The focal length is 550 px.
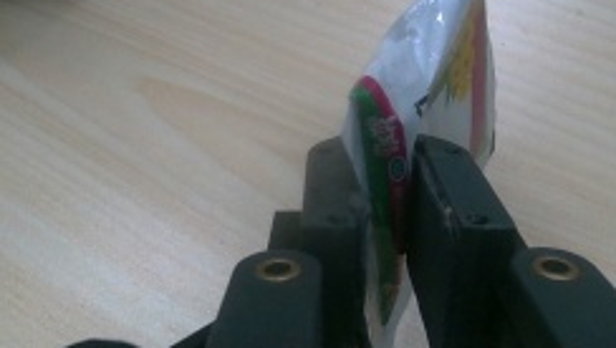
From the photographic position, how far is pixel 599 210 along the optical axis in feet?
0.50

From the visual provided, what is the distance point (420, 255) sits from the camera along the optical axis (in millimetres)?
88

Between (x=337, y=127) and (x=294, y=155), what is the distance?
0.02 m

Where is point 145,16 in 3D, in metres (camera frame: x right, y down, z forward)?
(-0.057, -0.056, 0.192)

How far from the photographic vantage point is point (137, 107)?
168mm

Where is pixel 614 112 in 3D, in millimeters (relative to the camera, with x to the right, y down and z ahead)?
(101, -20, 175)

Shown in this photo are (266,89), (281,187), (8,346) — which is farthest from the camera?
(266,89)

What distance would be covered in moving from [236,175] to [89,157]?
0.137 ft

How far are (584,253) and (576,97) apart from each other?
0.196 ft

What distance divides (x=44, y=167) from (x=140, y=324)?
2.18 inches

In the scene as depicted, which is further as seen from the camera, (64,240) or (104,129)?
(104,129)

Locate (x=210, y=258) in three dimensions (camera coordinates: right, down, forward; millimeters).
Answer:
(-24, 21, 141)

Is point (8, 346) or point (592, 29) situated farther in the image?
point (592, 29)

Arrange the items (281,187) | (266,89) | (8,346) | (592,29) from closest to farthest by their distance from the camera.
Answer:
(8,346)
(281,187)
(266,89)
(592,29)

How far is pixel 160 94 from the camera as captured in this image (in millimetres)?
171

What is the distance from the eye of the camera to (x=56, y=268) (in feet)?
0.45

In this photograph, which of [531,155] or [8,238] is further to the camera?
[531,155]

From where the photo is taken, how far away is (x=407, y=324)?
11.6 centimetres

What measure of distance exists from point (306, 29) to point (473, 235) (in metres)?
0.14

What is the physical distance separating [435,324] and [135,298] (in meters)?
0.08

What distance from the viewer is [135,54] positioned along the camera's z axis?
0.594 ft

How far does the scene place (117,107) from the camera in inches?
6.59

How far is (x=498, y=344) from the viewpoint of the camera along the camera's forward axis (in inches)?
2.95
